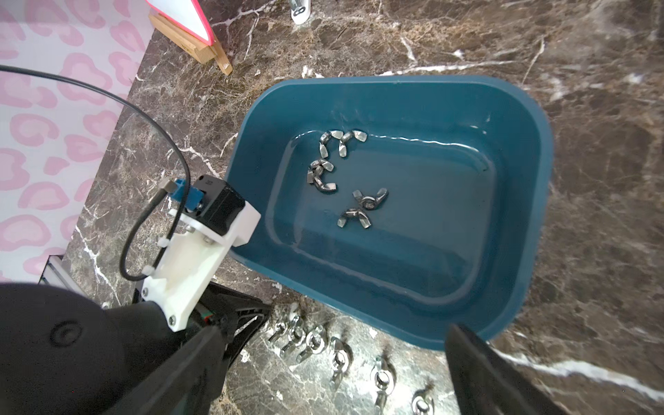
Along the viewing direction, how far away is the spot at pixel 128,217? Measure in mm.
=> I'd say 411 millimetres.
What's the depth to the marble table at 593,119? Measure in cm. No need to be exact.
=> Estimated at 18 centimetres.
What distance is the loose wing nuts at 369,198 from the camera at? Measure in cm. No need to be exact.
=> Estimated at 23 centimetres.
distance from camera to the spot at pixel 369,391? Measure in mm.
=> The depth is 201 millimetres.
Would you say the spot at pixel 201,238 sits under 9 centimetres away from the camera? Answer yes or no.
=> No.
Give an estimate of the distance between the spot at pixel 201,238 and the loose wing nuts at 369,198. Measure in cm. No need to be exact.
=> Somewhere around 15 centimetres.
